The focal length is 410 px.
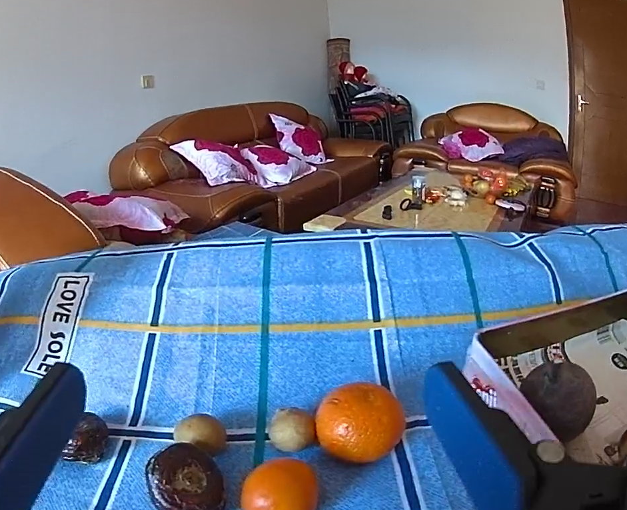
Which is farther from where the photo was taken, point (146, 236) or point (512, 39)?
point (512, 39)

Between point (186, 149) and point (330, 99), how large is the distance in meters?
2.419

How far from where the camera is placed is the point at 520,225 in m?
1.539

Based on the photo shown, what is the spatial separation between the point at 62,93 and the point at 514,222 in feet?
7.796

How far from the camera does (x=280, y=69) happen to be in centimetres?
346.8

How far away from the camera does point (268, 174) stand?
2.367 meters

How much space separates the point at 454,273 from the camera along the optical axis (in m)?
0.302

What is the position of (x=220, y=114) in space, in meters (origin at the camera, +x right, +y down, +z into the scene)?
(-0.627, -0.984, 2.675)

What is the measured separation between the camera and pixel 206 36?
2675 millimetres

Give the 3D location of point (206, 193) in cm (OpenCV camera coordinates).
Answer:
(-51.6, -30.4, 192.8)

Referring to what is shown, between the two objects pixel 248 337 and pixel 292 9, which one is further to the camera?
pixel 292 9

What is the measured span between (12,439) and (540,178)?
10.777 ft

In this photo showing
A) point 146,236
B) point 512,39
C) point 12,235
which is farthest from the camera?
point 512,39

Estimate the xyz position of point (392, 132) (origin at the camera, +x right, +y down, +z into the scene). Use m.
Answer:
(0.775, -1.149, 3.711)

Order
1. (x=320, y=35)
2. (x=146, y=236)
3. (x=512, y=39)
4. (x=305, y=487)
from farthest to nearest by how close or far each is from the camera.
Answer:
(x=320, y=35) → (x=512, y=39) → (x=146, y=236) → (x=305, y=487)

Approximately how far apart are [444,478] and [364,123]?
3.802 metres

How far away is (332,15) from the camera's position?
4037 millimetres

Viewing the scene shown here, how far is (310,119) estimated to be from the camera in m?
3.448

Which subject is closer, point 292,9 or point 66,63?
point 66,63

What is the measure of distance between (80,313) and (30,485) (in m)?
0.234

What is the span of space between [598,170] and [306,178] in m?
3.113

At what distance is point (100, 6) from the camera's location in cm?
189.4

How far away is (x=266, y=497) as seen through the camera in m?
0.151
